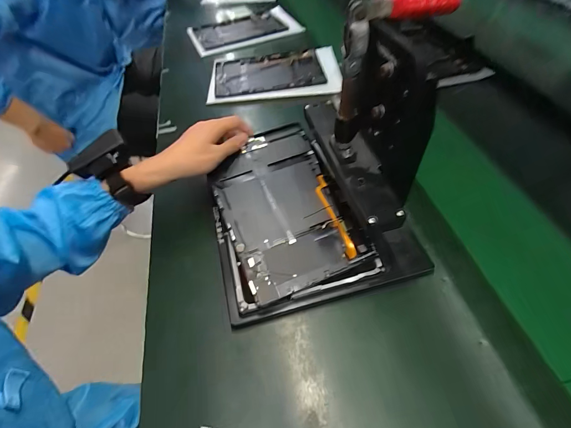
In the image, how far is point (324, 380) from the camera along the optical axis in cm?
30.6

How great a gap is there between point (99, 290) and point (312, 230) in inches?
38.38

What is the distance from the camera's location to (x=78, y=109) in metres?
0.853

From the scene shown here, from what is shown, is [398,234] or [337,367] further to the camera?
[398,234]

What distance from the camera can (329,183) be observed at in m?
0.421

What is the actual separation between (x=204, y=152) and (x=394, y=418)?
35.2 cm

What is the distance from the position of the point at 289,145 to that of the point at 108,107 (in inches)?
28.47

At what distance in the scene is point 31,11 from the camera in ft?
2.109

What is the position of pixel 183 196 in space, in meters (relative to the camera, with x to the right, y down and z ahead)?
(-0.152, -0.026, 0.460)

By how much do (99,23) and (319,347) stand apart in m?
1.016

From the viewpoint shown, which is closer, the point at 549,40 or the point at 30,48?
the point at 30,48

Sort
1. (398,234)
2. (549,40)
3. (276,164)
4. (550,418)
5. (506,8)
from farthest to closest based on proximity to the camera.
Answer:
(506,8), (549,40), (276,164), (398,234), (550,418)

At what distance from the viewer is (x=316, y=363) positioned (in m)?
0.315

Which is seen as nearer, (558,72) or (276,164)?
(276,164)

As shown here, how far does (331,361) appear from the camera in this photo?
1.031ft

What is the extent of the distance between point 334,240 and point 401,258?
8.4 centimetres

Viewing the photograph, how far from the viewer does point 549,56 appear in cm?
106.7

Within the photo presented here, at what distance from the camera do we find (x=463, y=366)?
0.301 meters

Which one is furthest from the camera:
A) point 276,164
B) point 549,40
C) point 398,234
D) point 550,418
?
point 549,40

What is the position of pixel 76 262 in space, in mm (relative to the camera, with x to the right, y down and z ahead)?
(-257, 60, 382)

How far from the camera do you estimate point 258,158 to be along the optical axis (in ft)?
1.446

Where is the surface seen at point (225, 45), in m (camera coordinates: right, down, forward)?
(-0.156, -0.440, 0.811)

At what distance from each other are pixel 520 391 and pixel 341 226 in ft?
0.755
